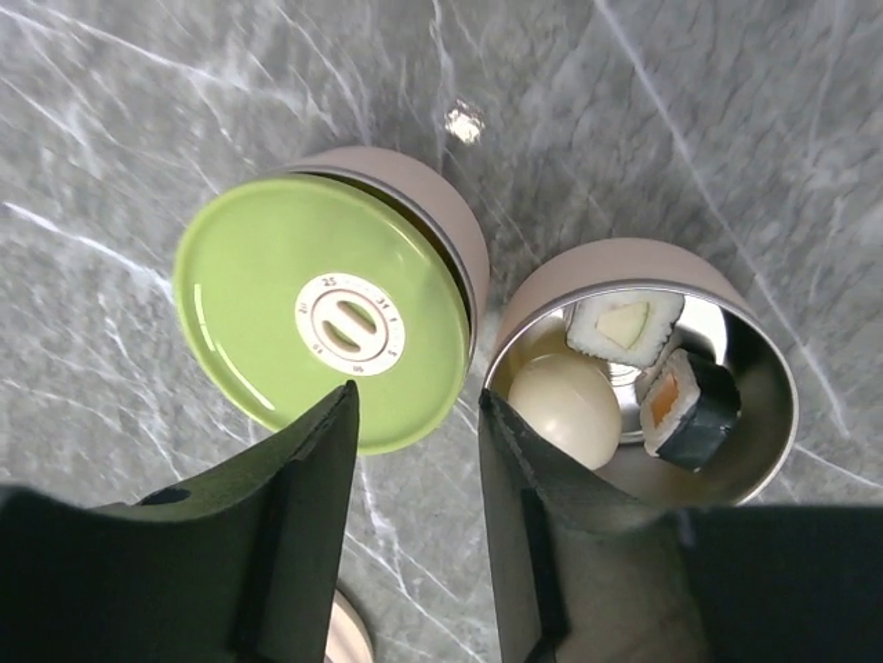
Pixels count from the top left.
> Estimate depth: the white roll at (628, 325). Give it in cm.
22.4
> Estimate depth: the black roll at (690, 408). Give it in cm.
21.9
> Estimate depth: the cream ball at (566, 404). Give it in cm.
23.3
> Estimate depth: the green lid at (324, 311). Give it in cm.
20.5
